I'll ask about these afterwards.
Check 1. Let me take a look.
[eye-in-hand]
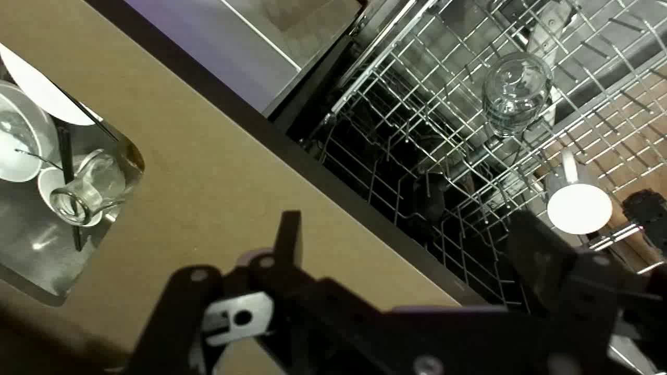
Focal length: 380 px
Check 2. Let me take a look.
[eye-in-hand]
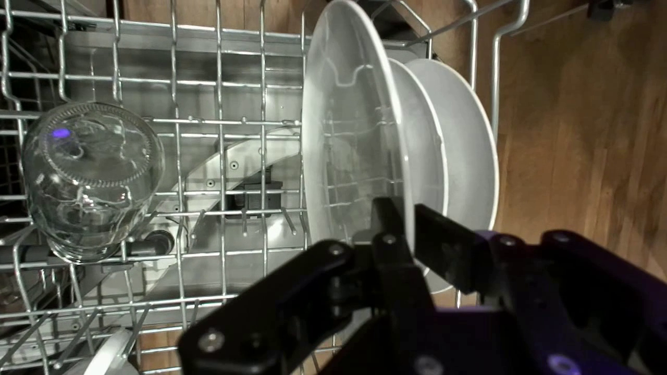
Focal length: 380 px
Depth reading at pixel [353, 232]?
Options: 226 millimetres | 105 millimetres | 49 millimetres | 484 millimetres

226 millimetres

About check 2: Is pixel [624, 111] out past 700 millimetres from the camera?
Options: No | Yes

Yes

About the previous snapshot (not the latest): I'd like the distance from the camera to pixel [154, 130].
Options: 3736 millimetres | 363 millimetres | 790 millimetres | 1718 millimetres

363 millimetres

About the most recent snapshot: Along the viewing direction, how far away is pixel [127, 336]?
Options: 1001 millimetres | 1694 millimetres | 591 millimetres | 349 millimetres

349 millimetres

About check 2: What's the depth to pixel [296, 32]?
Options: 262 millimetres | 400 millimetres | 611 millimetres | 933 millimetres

933 millimetres

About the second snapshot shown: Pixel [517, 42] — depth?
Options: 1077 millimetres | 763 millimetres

1077 millimetres

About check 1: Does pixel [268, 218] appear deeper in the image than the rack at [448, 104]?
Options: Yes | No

No

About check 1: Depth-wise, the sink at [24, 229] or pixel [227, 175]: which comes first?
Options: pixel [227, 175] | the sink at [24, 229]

pixel [227, 175]

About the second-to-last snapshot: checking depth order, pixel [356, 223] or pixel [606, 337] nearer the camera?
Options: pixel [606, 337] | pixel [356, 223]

pixel [606, 337]

